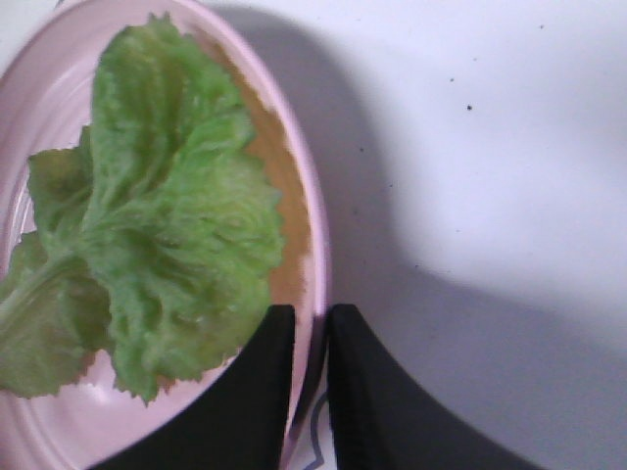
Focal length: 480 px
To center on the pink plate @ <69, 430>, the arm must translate left.
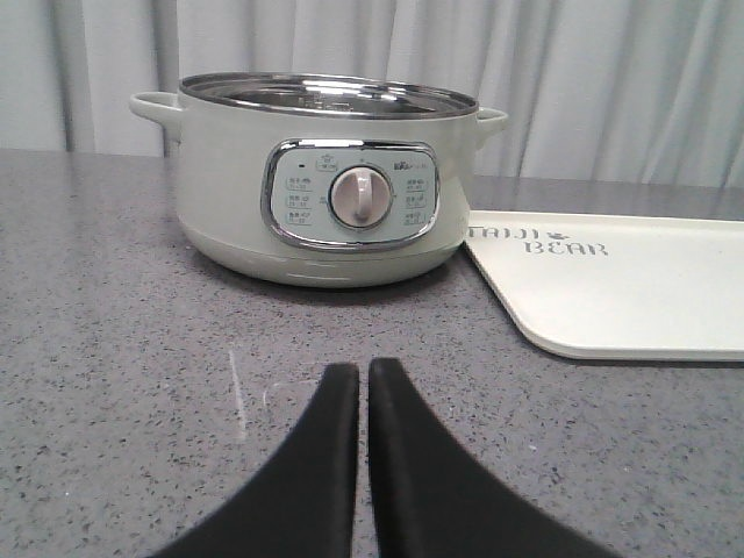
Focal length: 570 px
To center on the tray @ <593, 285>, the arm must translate right.
